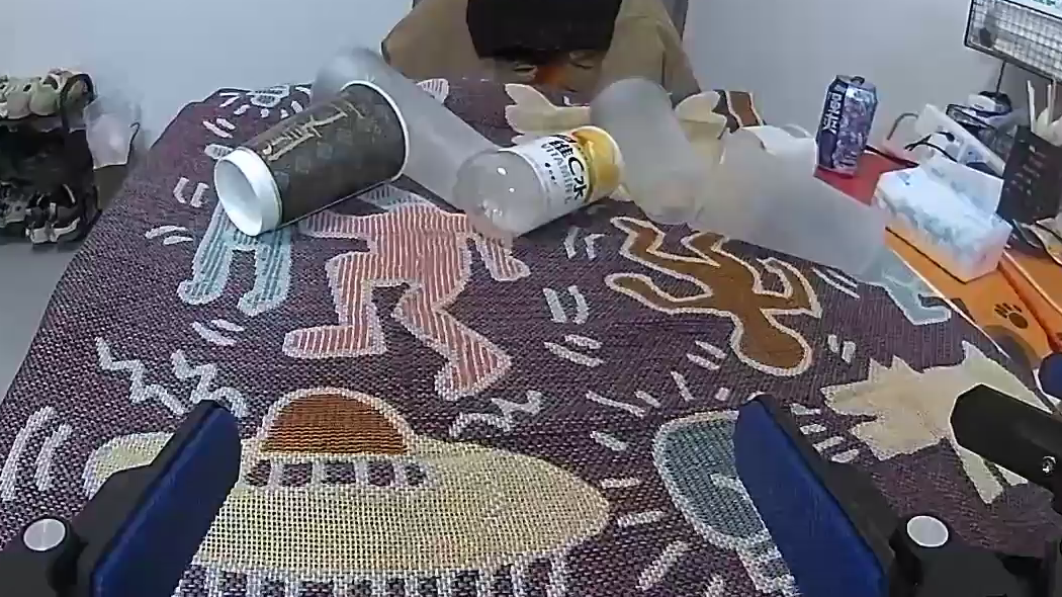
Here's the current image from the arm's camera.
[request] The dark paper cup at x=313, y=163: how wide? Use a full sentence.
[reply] The physical width of the dark paper cup at x=313, y=163 comes out to 7.1 centimeters.
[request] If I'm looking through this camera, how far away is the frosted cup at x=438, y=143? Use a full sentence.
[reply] The distance between the camera and the frosted cup at x=438, y=143 comes out to 49.0 centimeters.
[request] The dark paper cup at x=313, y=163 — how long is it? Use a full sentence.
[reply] The span of the dark paper cup at x=313, y=163 along its longest direction is 15.3 centimeters.
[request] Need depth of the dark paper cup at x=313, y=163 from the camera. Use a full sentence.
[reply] The image puts the dark paper cup at x=313, y=163 at a depth of 42.6 centimeters.
